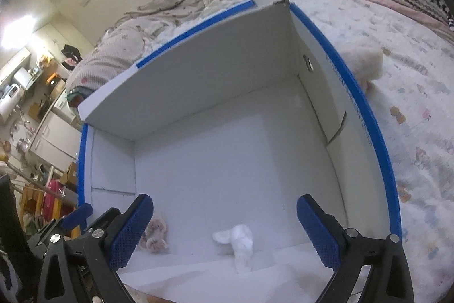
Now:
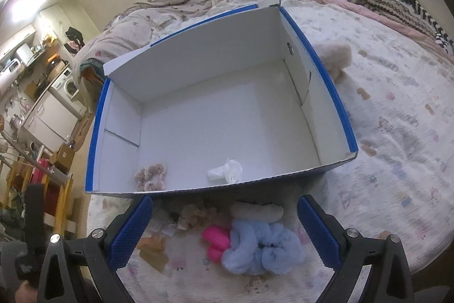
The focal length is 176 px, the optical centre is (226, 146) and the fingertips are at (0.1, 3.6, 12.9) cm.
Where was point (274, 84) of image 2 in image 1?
[288, 112]
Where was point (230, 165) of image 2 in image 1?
[239, 233]
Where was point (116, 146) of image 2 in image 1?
[109, 202]
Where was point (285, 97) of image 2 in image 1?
[303, 131]
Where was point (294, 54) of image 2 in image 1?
[315, 73]
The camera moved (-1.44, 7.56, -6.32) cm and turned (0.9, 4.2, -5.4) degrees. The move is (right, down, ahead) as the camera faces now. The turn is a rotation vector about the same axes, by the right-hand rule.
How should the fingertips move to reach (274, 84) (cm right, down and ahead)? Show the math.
In image 1: (288, 112)
Lens distortion: too large to triangulate
Depth by eye ~ 28.4 cm
Right of the camera ~ 8.3 cm
Down from the camera ~ -10.9 cm
Offset = (right, down, depth) - fingertips = (8.3, -10.9, 28.4) - (0.1, 3.6, 12.9) = (8.2, -14.5, 15.5) cm
Would closing now pinch that exact spot? no
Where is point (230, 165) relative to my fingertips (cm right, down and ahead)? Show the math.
In image 1: (239, 233)
Lens distortion: too large to triangulate
Depth by eye ~ 24.7 cm
Right of the camera = (x - centre x) * depth / focal length = (230 - 226) * 24.7 / 176 = 0.6 cm
Down from the camera = (y - centre y) * depth / focal length = (165 - 146) * 24.7 / 176 = 2.7 cm
Offset = (right, down, depth) - fingertips = (0.6, 2.7, 24.7) - (0.1, 3.6, 12.9) = (0.5, -0.9, 11.8) cm
Would closing now pinch that exact spot? no
